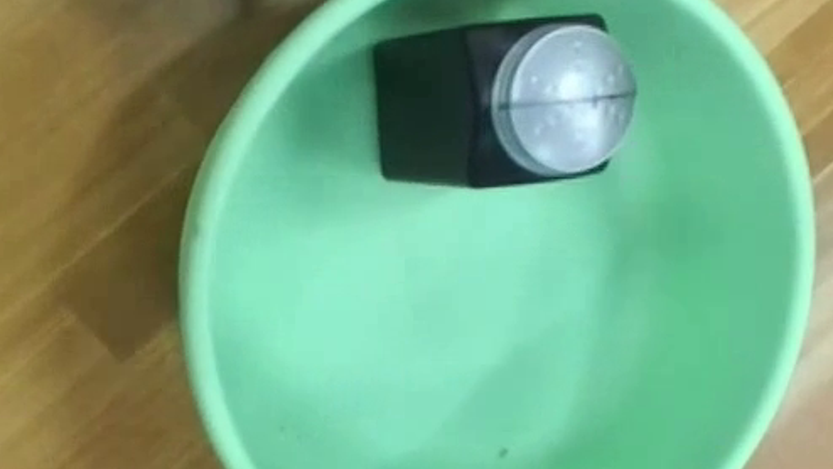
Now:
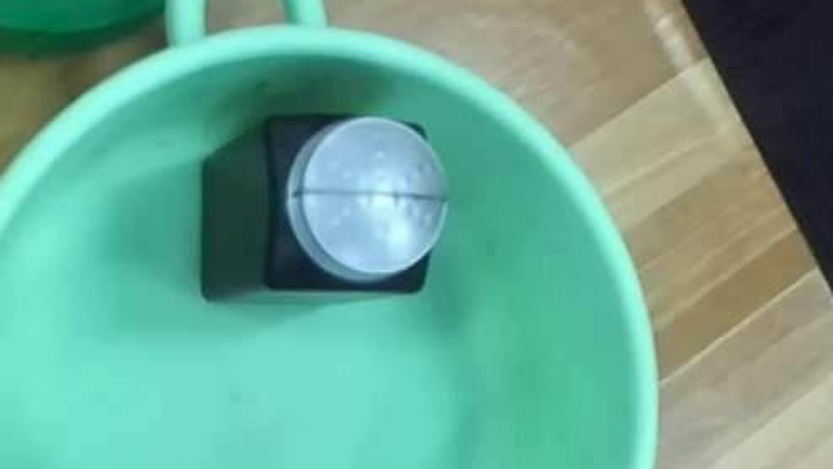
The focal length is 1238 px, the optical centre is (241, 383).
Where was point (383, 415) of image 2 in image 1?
[545, 262]
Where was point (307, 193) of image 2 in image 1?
[513, 106]
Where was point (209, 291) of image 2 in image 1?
[389, 171]
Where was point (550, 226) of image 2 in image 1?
[711, 87]
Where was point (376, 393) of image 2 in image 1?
[539, 243]
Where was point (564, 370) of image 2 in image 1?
[718, 212]
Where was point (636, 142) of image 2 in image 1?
out of view
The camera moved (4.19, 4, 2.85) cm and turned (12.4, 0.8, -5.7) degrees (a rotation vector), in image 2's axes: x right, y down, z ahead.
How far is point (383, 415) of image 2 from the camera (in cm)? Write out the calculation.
Match in image 1: (545, 262)
Lens distortion: small
Corrected for the turn = (545, 262) rotated by (-12.4, -0.8, 5.7) degrees = (525, 561)
Disparity in y = 561 − 415 = 146 px
Pixels from centre = 561 − 383 = 178 px
Depth = (focal length × move down − pixels from centre × move ahead) / disparity = (1238 × 4 − 178 × 2.85) / 146 = (4952 − 507.3) / 146 = 4444.7 / 146 = 30.4 cm
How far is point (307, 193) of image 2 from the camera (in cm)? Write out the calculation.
Match in image 1: (513, 106)
Lens distortion: small
Corrected for the turn = (513, 106) rotated by (-12.4, -0.8, 5.7) degrees = (502, 405)
Disparity in y = 405 − 193 = 212 px
Pixels from centre = 405 − 383 = 22 px
Depth = (focal length × move down − pixels from centre × move ahead) / disparity = (1238 × 4 − 22 × 2.85) / 212 = (4952 − 62.7) / 212 = 4889.3 / 212 = 23.1 cm
